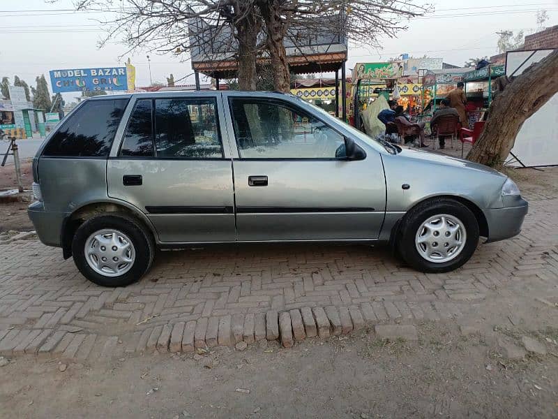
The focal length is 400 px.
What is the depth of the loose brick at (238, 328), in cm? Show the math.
Edge pixels: (238, 314), (237, 343)
Real span ≈ 21.3 cm
Span in pixels = sqrt((238 - 237)^2 + (343 - 314)^2) = 29 px
Distance = focal length * real span / span in pixels = 400 * 21.3 / 29 = 293.8 cm
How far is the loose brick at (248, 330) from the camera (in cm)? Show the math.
Edge pixels: (249, 313), (248, 342)
Real span ≈ 21.5 cm
Span in pixels = sqrt((249 - 248)^2 + (342 - 313)^2) = 29 px
Distance = focal length * real span / span in pixels = 400 * 21.5 / 29 = 296.6 cm
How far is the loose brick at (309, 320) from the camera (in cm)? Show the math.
Edge pixels: (305, 307), (312, 337)
Real span ≈ 22.6 cm
Span in pixels = sqrt((312 - 305)^2 + (337 - 307)^2) = 31 px
Distance = focal length * real span / span in pixels = 400 * 22.6 / 31 = 291.6 cm
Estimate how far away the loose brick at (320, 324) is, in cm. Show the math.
Edge pixels: (318, 307), (325, 337)
Real span ≈ 23.0 cm
Span in pixels = sqrt((325 - 318)^2 + (337 - 307)^2) = 31 px
Distance = focal length * real span / span in pixels = 400 * 23.0 / 31 = 296.8 cm
